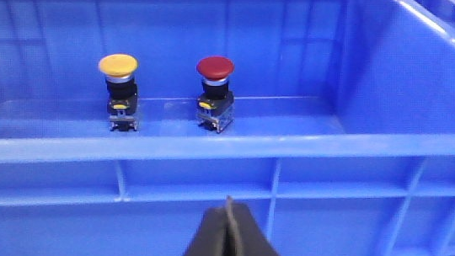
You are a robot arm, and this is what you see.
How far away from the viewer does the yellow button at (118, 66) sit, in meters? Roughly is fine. Roughly 0.42 meters
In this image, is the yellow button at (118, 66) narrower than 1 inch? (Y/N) N
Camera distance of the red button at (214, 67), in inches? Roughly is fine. Roughly 17 inches
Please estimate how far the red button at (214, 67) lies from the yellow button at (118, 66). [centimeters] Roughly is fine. Roughly 10 centimeters
